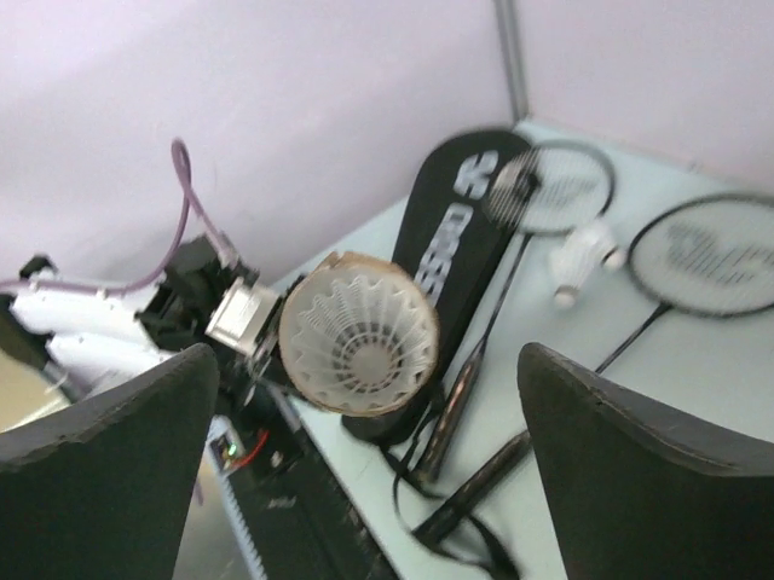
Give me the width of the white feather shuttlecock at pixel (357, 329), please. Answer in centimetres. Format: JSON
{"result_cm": 6.6}
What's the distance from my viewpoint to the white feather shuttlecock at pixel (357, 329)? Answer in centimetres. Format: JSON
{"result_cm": 22.1}
